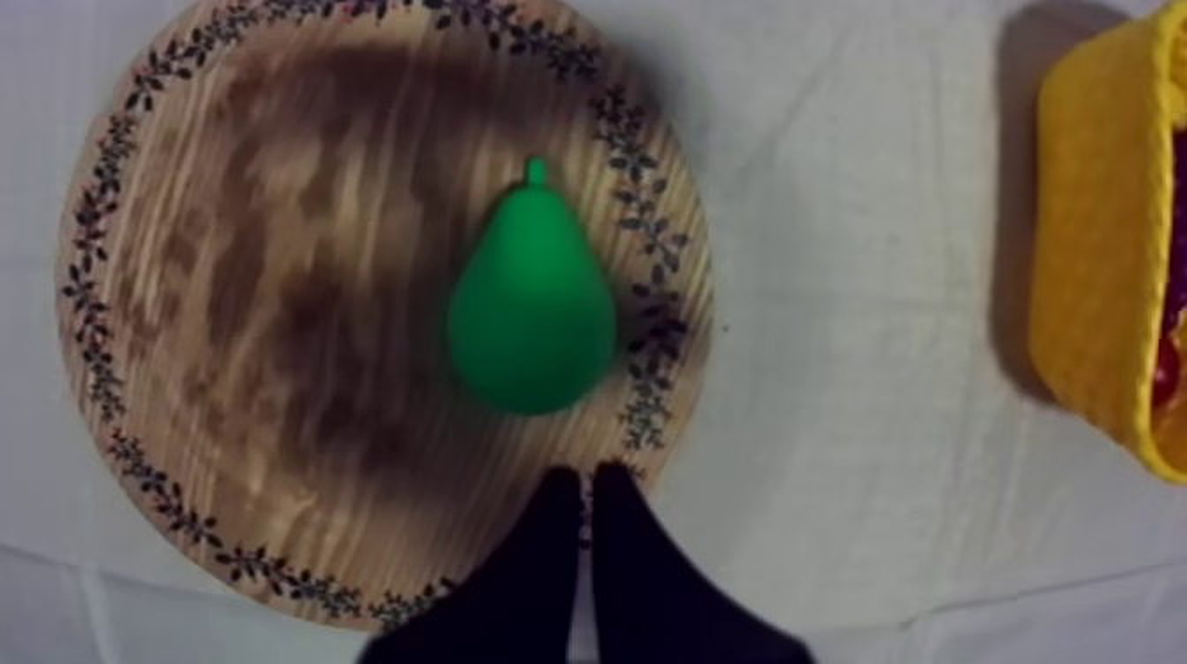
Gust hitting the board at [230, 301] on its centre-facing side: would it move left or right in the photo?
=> left
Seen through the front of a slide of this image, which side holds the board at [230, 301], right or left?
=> left
